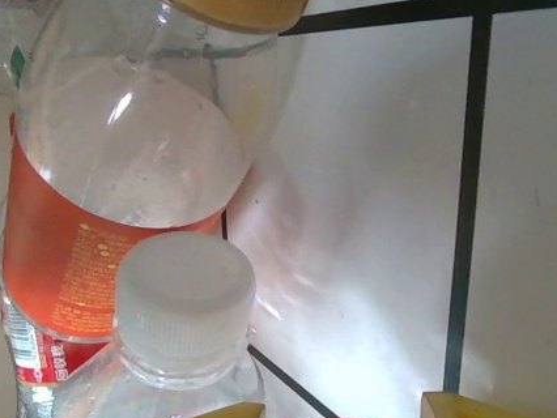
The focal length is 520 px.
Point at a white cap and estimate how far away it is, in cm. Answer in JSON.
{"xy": [186, 282], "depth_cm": 11.4}
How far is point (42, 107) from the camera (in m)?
0.113
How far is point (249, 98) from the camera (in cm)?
12.4
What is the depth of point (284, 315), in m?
0.152
